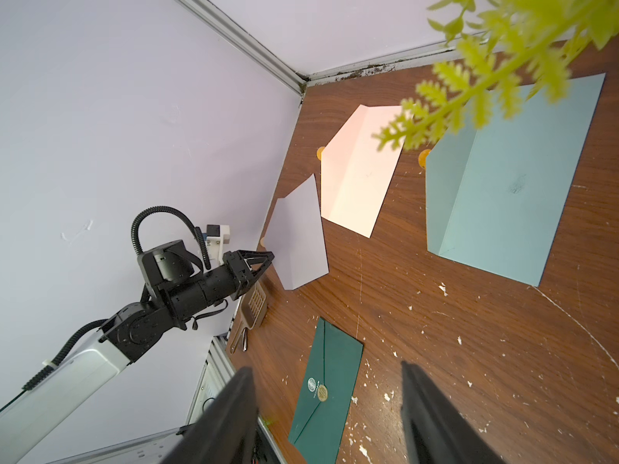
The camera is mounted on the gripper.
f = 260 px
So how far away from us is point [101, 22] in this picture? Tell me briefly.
It's 0.491 meters away.

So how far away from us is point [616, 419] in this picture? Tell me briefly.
It's 0.215 meters away.

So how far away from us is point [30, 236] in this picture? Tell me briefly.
It's 0.499 meters away.

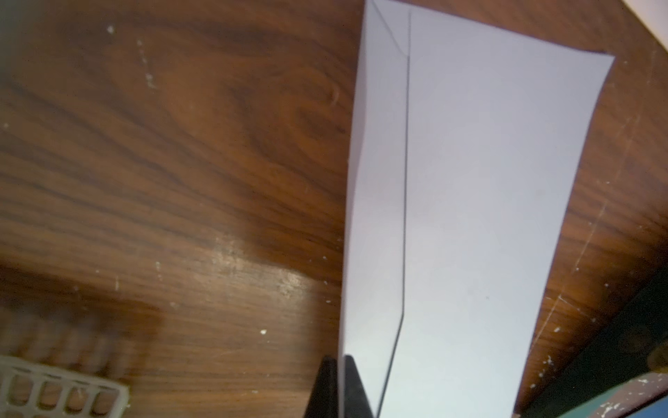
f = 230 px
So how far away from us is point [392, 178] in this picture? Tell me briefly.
It's 0.099 meters away.

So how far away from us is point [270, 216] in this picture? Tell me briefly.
It's 0.101 meters away.

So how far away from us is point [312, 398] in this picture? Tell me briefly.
It's 0.071 meters away.

